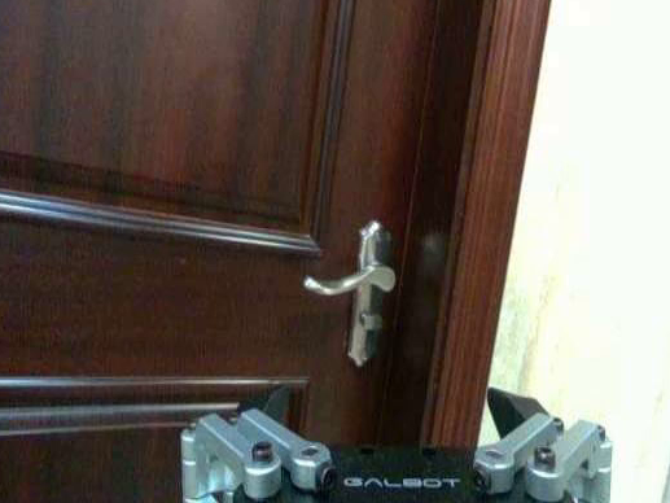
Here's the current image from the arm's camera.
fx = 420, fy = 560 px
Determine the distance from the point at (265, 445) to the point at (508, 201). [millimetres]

389 mm

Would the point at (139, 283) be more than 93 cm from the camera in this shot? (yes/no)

no

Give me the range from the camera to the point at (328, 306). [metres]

0.511 m

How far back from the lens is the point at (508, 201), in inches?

17.6 in

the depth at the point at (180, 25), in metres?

0.424 m

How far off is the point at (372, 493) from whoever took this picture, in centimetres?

12.3 cm

